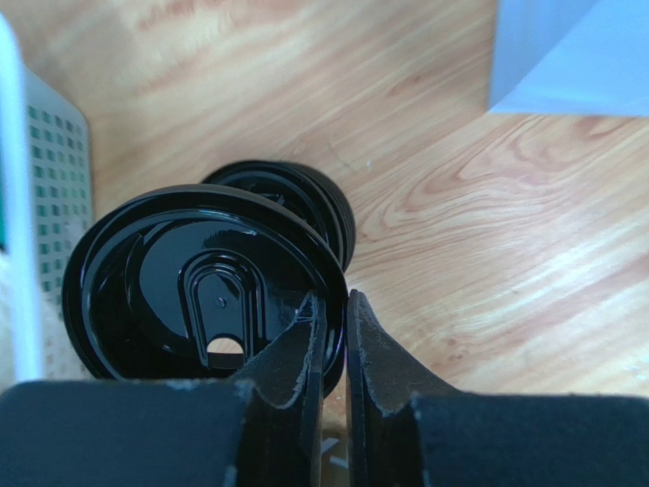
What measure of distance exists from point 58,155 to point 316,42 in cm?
17.4

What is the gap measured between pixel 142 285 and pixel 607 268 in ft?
0.892

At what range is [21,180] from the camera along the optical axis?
21.2cm

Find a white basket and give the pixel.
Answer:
(15, 203)

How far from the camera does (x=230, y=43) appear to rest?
29.7 cm

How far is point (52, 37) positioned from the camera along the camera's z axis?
0.316m

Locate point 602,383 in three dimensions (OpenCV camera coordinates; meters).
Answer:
(0.183, 0.092, 0.280)

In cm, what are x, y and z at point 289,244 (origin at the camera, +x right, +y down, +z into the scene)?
(-1.1, 0.0, 14.0)

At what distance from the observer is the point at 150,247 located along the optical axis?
0.149m

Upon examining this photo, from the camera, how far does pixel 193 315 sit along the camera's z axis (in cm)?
16.1

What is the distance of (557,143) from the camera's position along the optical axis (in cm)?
27.2

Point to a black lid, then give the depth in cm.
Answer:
(195, 294), 15.7 cm

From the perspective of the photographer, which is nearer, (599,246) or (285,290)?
(285,290)

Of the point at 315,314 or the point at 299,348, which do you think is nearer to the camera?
the point at 299,348

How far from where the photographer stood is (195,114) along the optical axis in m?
0.306

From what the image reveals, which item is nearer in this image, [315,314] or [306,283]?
[315,314]

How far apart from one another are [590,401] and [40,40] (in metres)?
0.394

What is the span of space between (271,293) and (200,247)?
2.9 cm

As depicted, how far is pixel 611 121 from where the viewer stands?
0.266 m
